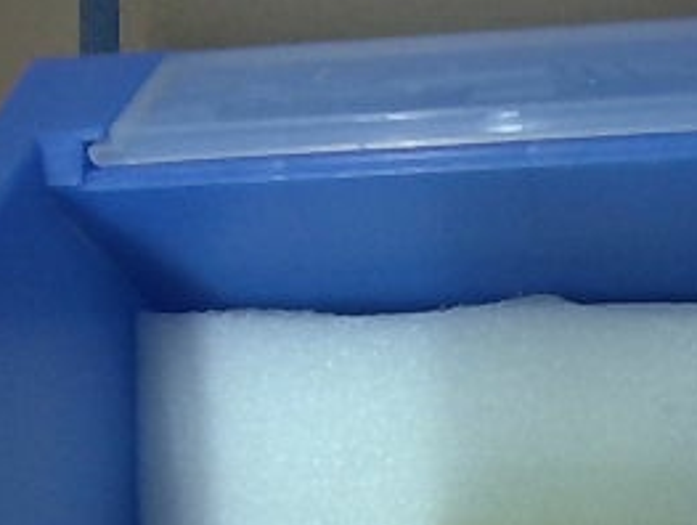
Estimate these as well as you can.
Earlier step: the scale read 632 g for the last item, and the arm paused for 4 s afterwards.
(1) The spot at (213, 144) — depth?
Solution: 0.215 meters
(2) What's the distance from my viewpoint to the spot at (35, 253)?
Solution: 0.218 meters
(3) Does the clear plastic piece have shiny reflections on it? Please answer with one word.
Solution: Yes
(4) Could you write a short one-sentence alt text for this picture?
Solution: A close view into the corner of a blue bin with pale foam at the bottom and a clear plastic strip along its edge.
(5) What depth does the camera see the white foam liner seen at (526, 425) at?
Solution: 0.234 meters
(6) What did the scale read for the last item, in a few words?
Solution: It read 632 g.
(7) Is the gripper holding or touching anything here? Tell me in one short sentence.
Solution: No gripper is visible in the photo, so nothing can be seen being held or touched.
